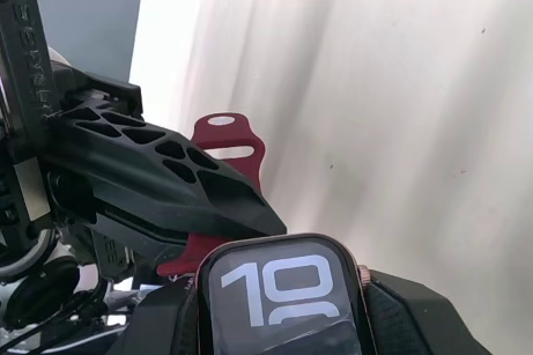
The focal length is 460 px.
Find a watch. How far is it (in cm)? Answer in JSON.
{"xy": [286, 332], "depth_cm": 8.8}
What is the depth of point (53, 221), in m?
0.137
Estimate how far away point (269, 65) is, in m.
0.261
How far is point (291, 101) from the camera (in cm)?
23.5
